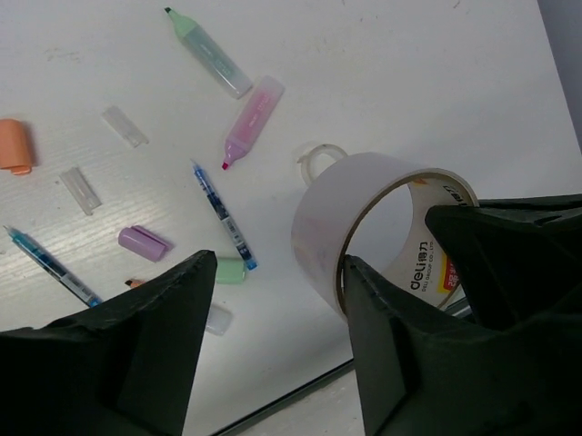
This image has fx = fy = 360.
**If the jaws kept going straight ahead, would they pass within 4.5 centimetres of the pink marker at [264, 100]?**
Nope

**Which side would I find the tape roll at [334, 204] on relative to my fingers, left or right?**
Right

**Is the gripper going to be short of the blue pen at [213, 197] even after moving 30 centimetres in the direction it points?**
Nope

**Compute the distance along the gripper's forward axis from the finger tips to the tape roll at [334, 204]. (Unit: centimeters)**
~2.7 centimetres

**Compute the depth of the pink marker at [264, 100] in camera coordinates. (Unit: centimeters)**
~35.3 centimetres

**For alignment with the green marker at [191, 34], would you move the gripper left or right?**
Left

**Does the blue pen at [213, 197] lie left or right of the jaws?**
Left

